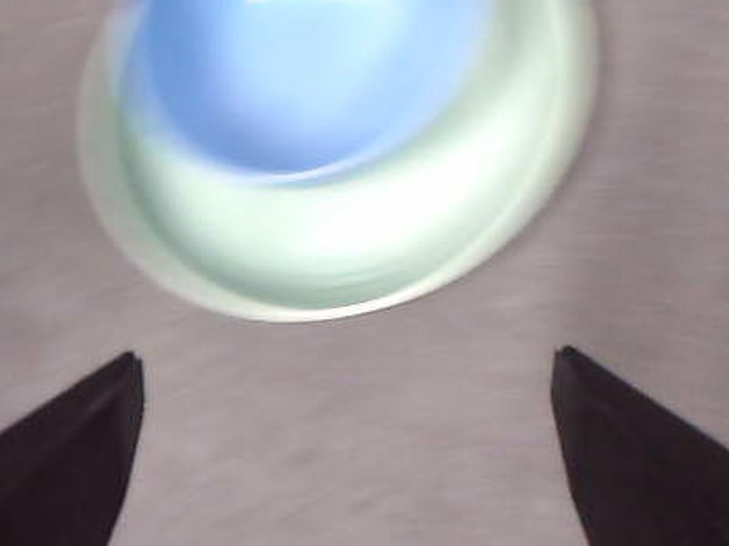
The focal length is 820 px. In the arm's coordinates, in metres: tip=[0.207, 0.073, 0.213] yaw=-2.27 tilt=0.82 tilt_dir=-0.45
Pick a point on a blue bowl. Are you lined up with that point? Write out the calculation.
Blue bowl: pixel (303, 17)
Spot straight below the gripper: (479, 477)
Offset right in the image ≈ -0.065 m
Offset up in the image ≈ 0.196 m
Image right, in the arm's axes = (cos(yaw), sin(yaw)) = (cos(-2.27), sin(-2.27)) = (-0.644, -0.765)
Image up, in the arm's axes = (-sin(yaw), cos(yaw)) = (0.765, -0.644)
Move = offset right * image right + offset up * image up = -0.065 * (-0.644, -0.765) + 0.196 * (0.765, -0.644) = (0.192, -0.076) m
Goal = tip + move = (0.207, 0.073) + (0.192, -0.076) = (0.399, -0.003) m
Length of the move = sqrt(0.192^2 + (-0.076)^2) = 0.206 m
Lined up (within 0.02 m)? 0.206 >= 0.02, so no
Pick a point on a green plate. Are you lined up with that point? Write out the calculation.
Green plate: pixel (352, 229)
Spot straight below the gripper: (479, 477)
Offset right in the image ≈ -0.043 m
Offset up in the image ≈ 0.093 m
Image right, in the arm's axes = (cos(yaw), sin(yaw)) = (cos(-2.27), sin(-2.27)) = (-0.644, -0.765)
Image up, in the arm's axes = (-sin(yaw), cos(yaw)) = (0.765, -0.644)
Move = offset right * image right + offset up * image up = -0.043 * (-0.644, -0.765) + 0.093 * (0.765, -0.644) = (0.099, -0.027) m
Goal = tip + move = (0.207, 0.073) + (0.099, -0.027) = (0.306, 0.046) m
Length of the move = sqrt(0.099^2 + (-0.027)^2) = 0.103 m
Lined up (within 0.02 m)? 0.103 >= 0.02, so no
